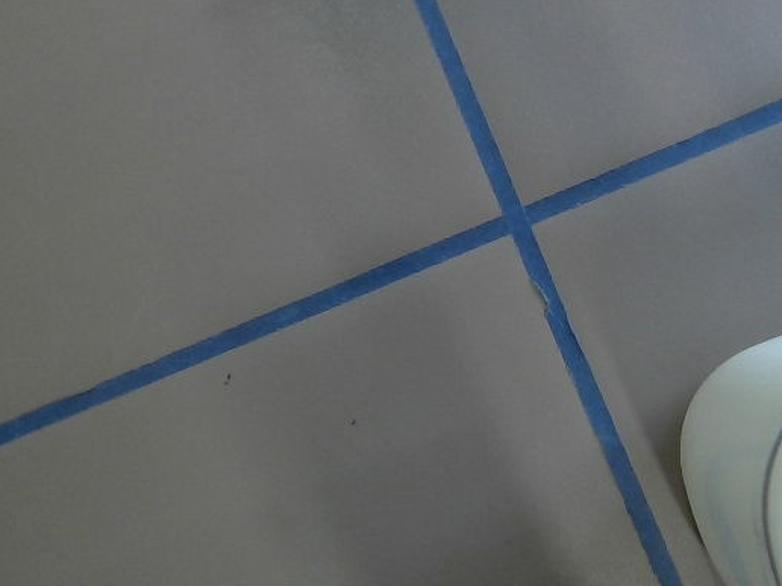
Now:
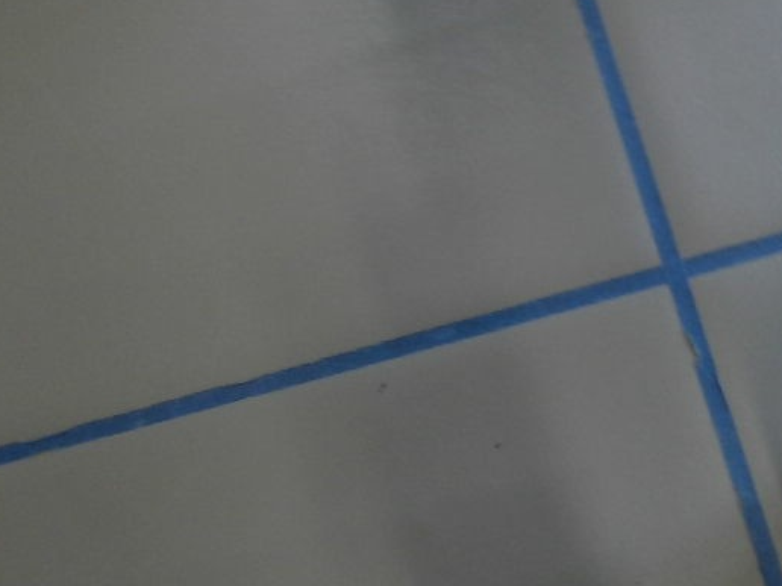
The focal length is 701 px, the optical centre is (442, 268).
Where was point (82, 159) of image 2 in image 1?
out of view
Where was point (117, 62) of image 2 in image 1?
out of view
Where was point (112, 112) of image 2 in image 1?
out of view
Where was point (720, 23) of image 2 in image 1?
out of view
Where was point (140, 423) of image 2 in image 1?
out of view
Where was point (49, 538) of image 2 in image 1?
out of view
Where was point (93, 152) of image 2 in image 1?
out of view
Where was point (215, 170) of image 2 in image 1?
out of view
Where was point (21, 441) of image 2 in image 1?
out of view
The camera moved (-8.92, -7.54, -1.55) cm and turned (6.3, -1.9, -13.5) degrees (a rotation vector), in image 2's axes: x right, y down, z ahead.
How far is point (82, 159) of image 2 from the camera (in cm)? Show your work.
Same point in image 1: out of view, so can't triangulate
Depth ≈ 38.3 cm
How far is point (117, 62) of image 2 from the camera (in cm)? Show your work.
Same point in image 1: out of view, so can't triangulate
Depth ≈ 39.2 cm
